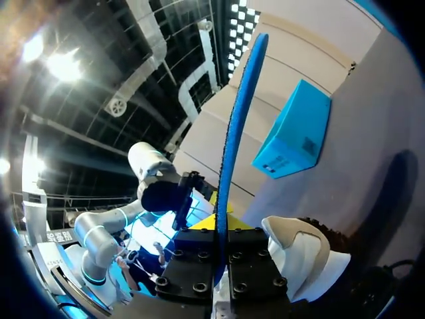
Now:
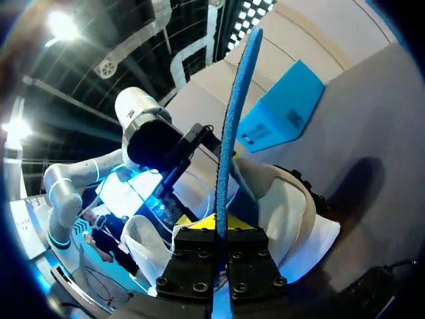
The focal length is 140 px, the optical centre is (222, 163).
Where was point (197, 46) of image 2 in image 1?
[199, 73]
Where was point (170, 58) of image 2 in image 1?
[177, 89]
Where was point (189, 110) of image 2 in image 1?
[206, 140]
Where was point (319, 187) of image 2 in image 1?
[336, 219]
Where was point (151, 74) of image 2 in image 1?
[162, 108]
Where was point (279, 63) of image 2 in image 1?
[281, 75]
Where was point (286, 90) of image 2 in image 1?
[297, 118]
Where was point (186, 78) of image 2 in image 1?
[196, 106]
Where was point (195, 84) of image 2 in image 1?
[207, 115]
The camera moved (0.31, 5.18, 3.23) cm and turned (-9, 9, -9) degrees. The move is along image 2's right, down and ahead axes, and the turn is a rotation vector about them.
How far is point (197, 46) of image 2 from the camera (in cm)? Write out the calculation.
Match in image 1: (199, 73)
Lens distortion: too large to triangulate
Depth ≈ 391.5 cm
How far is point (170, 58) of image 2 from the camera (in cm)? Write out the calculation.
Match in image 1: (177, 89)
Lens distortion: too large to triangulate
Depth ≈ 380.2 cm
